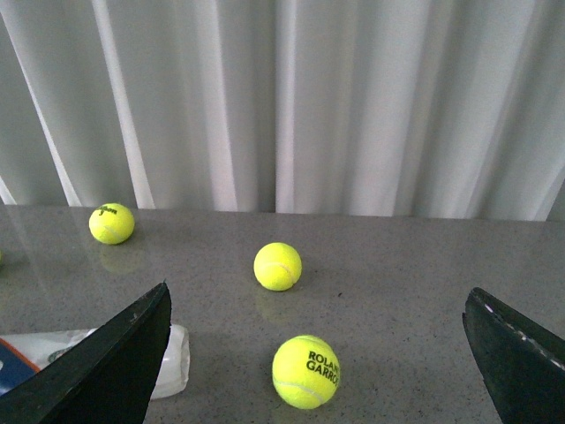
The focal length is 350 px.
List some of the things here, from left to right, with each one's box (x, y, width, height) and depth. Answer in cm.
gray curtain: [0, 0, 565, 220], 61.7 cm
yellow tennis ball: [89, 203, 45, 42], 58.2 cm
yellow tennis ball: [253, 242, 49, 49], 48.0 cm
yellow tennis ball: [273, 335, 68, 74], 32.5 cm

